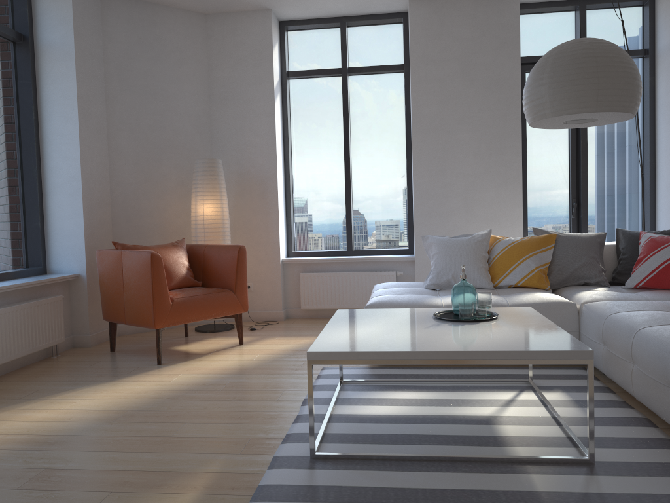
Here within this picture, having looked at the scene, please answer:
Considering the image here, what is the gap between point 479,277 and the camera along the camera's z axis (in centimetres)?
423

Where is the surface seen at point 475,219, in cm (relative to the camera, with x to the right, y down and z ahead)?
(131, -30, 543)

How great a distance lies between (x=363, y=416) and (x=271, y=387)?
777 mm

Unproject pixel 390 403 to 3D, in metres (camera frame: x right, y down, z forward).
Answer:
(0.28, 0.78, 2.98)

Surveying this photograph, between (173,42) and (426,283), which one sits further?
(173,42)

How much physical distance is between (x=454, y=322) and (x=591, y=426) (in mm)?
817

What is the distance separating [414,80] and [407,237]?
155cm

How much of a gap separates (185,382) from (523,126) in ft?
13.4

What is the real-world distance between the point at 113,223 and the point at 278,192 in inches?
60.3

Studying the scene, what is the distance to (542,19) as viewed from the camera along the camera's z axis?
5.70 metres

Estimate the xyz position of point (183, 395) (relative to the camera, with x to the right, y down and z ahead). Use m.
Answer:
(-0.86, 0.82, 3.28)

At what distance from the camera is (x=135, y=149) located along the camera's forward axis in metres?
5.23

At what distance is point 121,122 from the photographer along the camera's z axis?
5146mm

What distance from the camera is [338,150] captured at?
6005 millimetres

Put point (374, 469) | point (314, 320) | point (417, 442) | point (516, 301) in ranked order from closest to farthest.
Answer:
point (374, 469) → point (417, 442) → point (516, 301) → point (314, 320)

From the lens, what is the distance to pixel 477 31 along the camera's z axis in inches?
210

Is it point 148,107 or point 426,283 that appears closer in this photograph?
point 426,283

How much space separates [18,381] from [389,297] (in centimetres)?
246

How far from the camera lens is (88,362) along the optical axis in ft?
13.7

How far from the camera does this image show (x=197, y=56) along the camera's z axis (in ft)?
18.3

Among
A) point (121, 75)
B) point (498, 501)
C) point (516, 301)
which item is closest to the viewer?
point (498, 501)

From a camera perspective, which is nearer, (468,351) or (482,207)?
(468,351)

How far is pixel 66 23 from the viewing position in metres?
4.59
